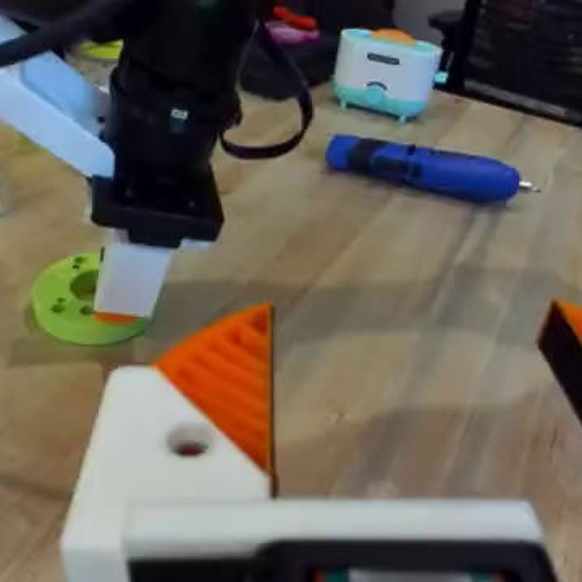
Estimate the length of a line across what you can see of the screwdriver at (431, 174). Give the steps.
Real size: about 4.1 cm
Endpoints: (428, 190), (437, 151)
Apparent size = sqrt((437 - 428)^2 + (190 - 151)^2) = 40 px
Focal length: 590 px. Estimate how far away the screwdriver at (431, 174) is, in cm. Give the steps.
Depth = focal length * real size / apparent size = 590 * 4.1 / 40 = 60.5 cm
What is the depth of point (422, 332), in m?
0.446
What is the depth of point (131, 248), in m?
0.305
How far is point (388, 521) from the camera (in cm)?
10.4
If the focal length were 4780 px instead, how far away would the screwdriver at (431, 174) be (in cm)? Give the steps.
Depth = focal length * real size / apparent size = 4780 * 4.1 / 40 = 489.9 cm
